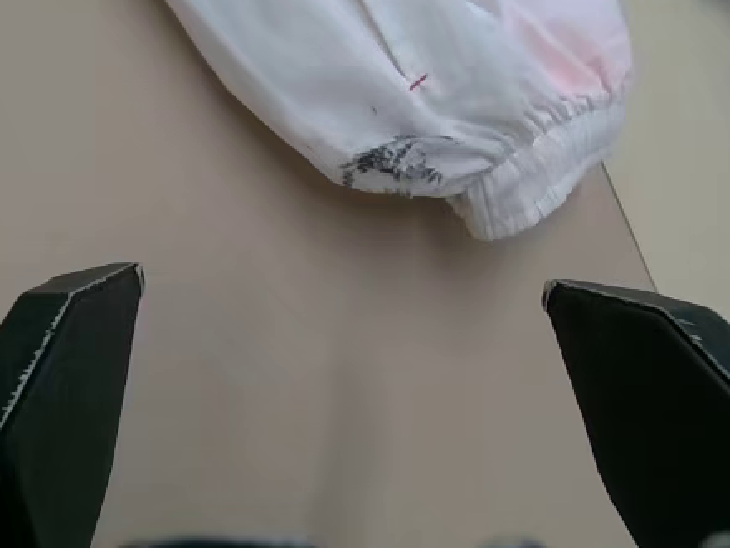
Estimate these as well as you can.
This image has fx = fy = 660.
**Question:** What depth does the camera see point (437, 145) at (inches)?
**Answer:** 7.9

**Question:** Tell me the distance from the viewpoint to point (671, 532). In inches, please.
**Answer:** 3.0

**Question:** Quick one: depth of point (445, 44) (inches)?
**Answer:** 8.3

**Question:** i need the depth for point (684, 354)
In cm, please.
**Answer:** 7.2

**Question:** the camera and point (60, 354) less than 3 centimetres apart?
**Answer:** no

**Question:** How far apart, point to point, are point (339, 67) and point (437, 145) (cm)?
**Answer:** 3.8

